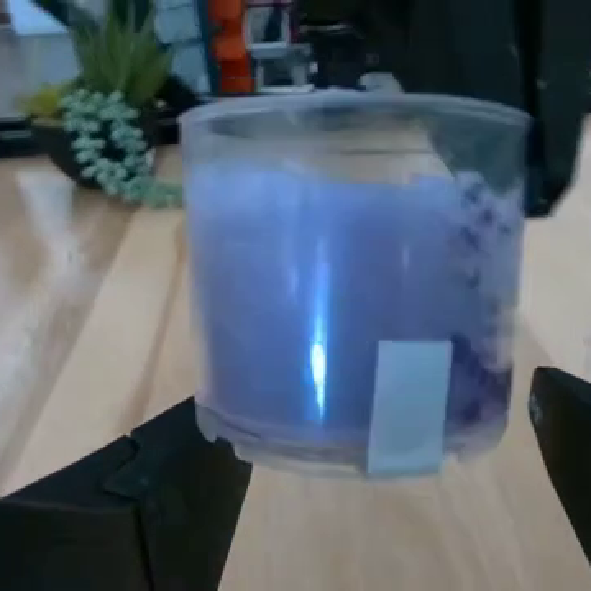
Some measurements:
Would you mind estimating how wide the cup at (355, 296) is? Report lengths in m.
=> 0.045 m or so.
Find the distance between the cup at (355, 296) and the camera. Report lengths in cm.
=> Depth: 6.3 cm.
